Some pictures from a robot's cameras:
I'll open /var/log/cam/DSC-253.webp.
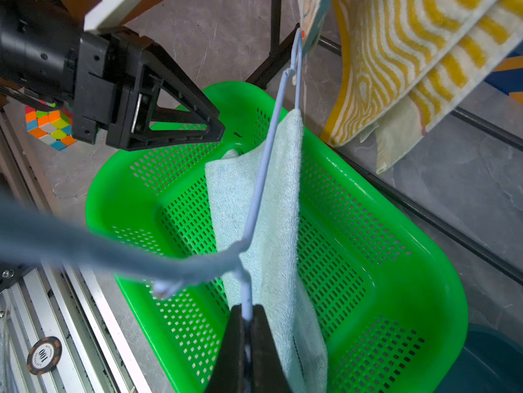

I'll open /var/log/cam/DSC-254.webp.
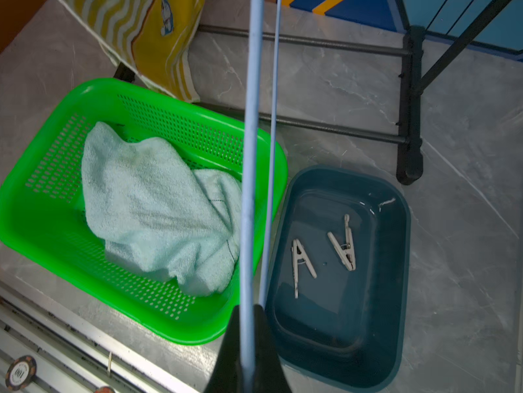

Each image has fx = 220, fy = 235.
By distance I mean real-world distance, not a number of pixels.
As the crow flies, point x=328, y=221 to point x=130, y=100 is 376 mm.
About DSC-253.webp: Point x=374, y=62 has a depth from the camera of 251 mm.
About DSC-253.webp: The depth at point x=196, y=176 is 357 mm.
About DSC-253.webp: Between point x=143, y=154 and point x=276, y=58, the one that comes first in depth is point x=143, y=154.
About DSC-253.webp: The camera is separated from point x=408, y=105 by 237 mm.
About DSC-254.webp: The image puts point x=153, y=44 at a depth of 342 mm.
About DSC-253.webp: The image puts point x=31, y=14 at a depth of 124 mm.
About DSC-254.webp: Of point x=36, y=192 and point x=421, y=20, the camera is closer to point x=36, y=192.
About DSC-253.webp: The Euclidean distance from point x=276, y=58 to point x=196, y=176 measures 259 mm.
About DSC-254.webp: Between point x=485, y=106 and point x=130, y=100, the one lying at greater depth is point x=485, y=106.
